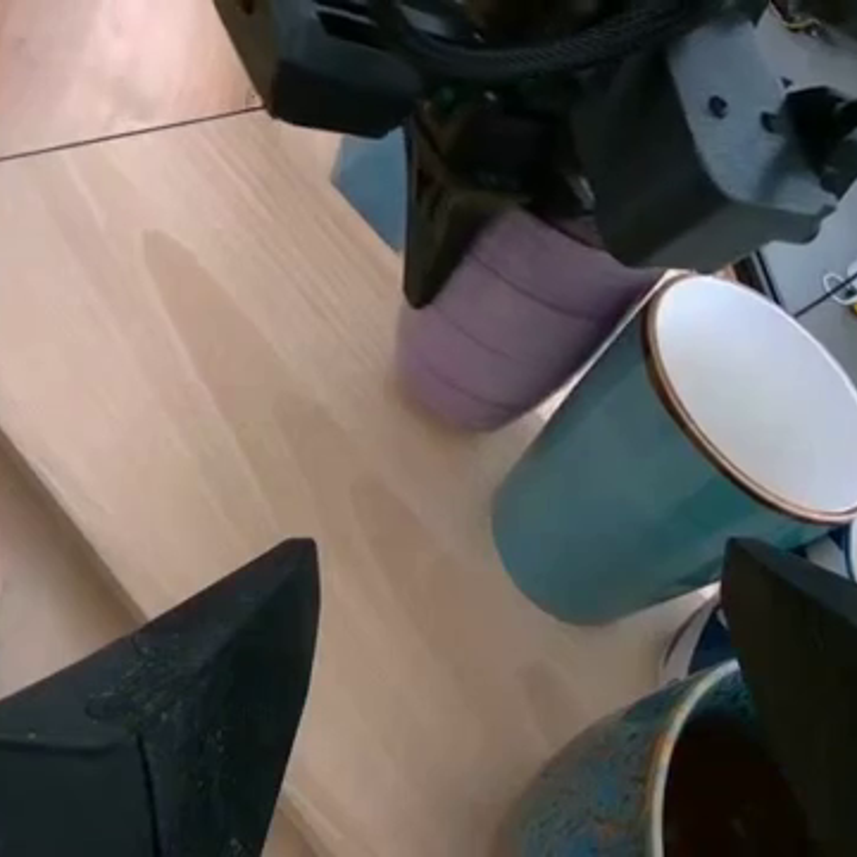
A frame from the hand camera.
[request] How far ahead of the fingertips is the lilac ribbed mug at <501, 322>, measured along the gripper's pointing direction? Use a full sentence.
[reply] The approach depth from the fingertips to the lilac ribbed mug at <501, 322> is about 17.7 centimetres.
